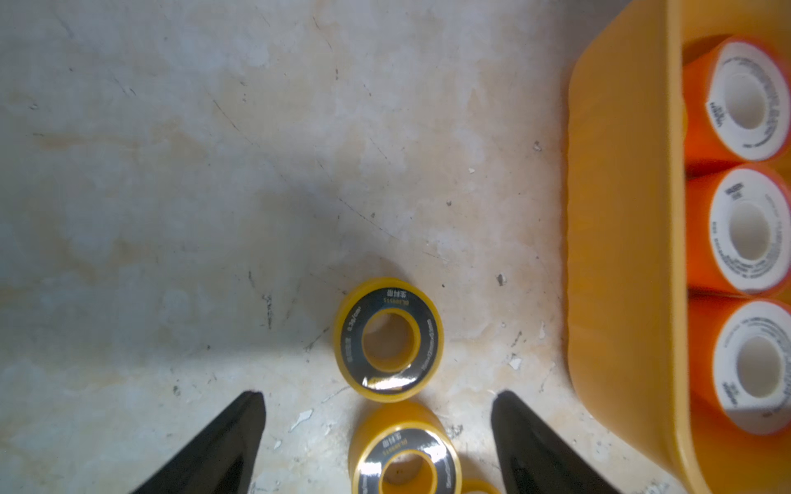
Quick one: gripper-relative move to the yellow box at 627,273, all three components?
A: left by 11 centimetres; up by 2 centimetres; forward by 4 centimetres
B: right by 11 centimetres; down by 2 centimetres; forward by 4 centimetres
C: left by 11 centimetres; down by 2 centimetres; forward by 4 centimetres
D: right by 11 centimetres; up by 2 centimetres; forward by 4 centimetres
D
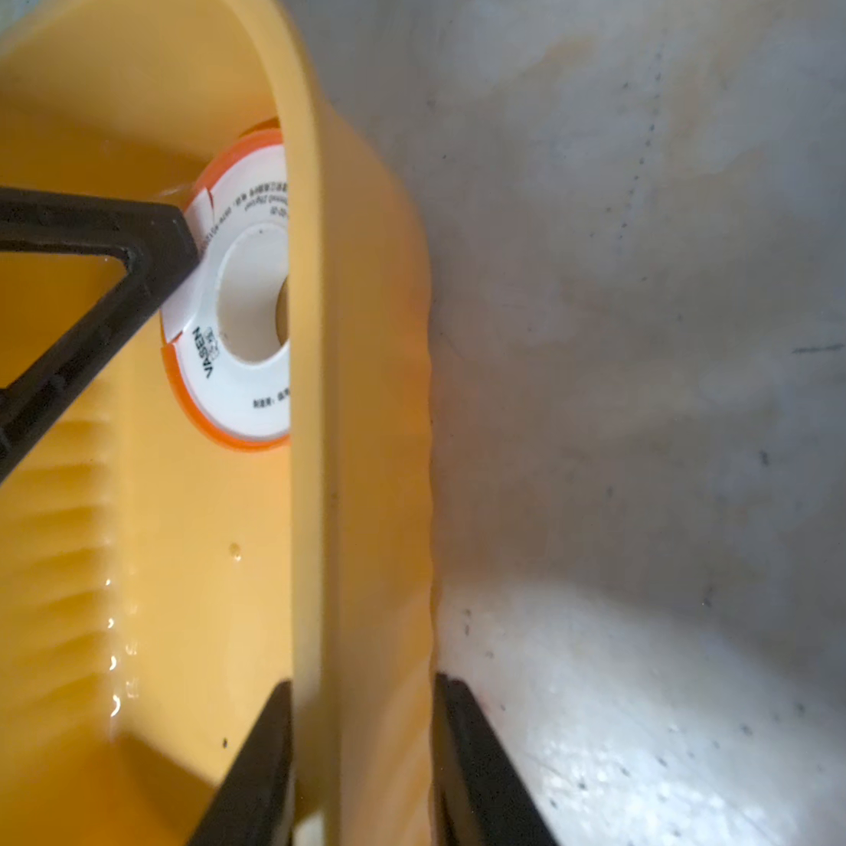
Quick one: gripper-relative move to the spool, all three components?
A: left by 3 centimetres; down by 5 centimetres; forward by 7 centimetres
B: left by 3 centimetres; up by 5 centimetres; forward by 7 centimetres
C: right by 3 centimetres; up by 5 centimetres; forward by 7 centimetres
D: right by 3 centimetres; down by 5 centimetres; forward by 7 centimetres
B
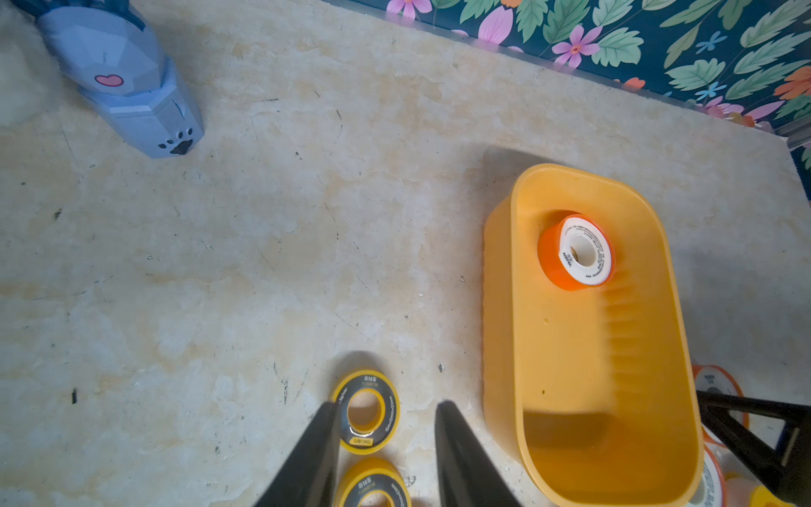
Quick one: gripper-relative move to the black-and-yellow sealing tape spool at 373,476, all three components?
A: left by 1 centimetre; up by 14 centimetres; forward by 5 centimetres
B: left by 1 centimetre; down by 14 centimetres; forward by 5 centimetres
B
